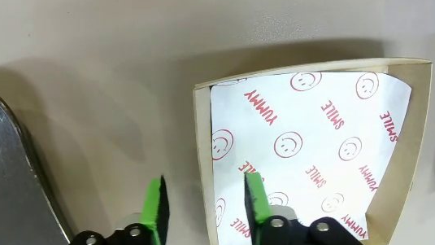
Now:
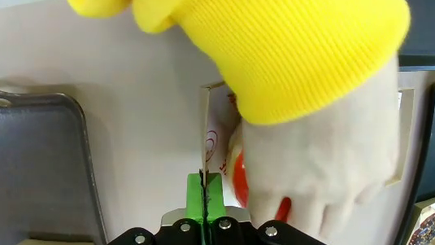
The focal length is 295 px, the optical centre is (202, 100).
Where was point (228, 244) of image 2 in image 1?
on the gripper
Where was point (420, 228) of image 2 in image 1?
out of view
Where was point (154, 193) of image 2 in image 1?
[182, 240]
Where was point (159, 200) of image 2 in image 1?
out of view
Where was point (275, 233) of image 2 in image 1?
on the gripper
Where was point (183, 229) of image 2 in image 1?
on the gripper
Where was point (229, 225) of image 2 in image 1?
on the gripper
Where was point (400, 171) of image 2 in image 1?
out of view
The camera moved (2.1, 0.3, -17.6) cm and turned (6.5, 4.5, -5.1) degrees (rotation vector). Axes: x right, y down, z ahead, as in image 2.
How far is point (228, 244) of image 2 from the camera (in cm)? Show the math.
In image 1: it moves with the camera, so can't triangulate
Estimated depth ≈ 9.0 cm
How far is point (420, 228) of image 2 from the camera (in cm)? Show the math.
In image 1: out of view, so can't triangulate
Estimated depth ≈ 39.5 cm
